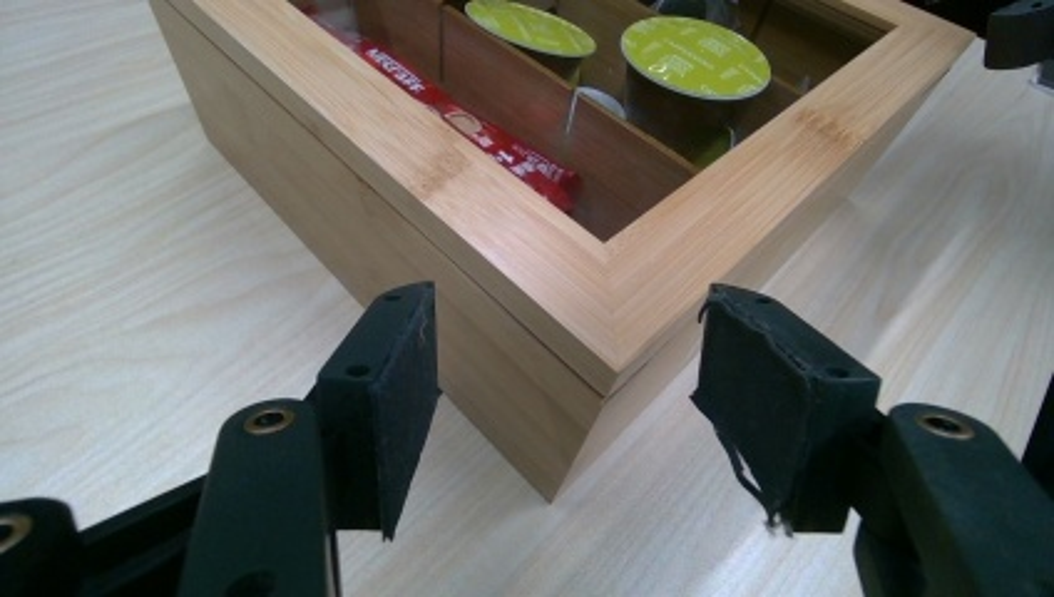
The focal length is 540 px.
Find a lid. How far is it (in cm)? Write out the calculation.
Location: (687, 53)
Edge pixels: (625, 34), (767, 81)
Size in the image = √((767 − 625)² + (81 − 34)²) = 150 px
Physical size ≈ 5.2 cm
Distance from the camera = focal length × physical size / size in the image = 540 × 5.2 / 150 = 18.7 cm
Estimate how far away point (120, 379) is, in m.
0.182
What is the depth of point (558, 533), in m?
0.168
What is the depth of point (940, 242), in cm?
26.9
